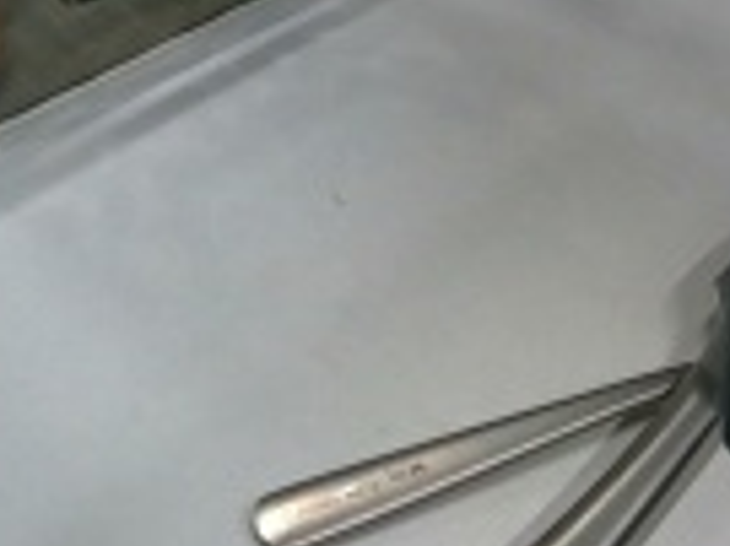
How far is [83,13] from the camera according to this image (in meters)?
0.279

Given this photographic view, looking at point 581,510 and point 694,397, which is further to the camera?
point 694,397

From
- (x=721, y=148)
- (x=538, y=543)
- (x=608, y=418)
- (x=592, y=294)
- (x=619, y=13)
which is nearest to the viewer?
(x=538, y=543)

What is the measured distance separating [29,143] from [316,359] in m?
0.091

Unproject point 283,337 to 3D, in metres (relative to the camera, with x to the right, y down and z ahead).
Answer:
(-0.019, 0.014, 0.268)

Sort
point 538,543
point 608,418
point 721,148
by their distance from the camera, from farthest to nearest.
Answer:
1. point 721,148
2. point 608,418
3. point 538,543

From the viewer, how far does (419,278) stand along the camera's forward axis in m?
0.290

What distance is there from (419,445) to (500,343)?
38 mm

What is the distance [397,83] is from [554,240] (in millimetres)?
65

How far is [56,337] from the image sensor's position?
0.251 meters

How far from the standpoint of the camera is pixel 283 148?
1.010 feet

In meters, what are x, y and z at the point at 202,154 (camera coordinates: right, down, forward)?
(-0.042, -0.031, 0.299)

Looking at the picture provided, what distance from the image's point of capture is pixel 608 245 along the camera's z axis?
0.314 m

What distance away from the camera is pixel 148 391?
249 mm

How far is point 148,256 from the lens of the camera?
0.895ft

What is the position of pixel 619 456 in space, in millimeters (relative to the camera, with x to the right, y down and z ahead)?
(53, 39, 269)

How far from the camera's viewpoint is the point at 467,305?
11.36 inches

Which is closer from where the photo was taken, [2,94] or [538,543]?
[538,543]

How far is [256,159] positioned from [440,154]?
0.171ft

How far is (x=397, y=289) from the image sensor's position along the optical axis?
28.6 cm

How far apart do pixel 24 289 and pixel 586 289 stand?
138 mm

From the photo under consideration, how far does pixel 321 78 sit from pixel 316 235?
0.060m

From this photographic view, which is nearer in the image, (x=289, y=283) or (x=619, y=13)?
(x=289, y=283)
